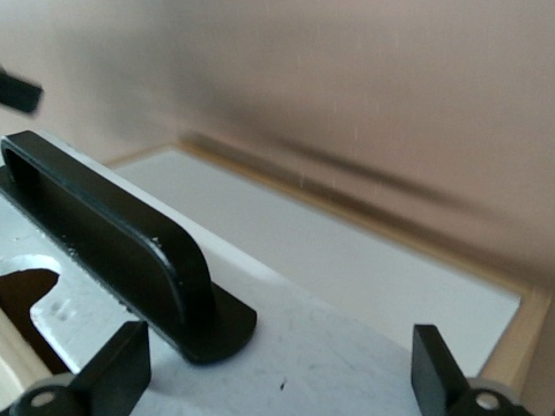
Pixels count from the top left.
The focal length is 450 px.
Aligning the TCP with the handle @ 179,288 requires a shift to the left.
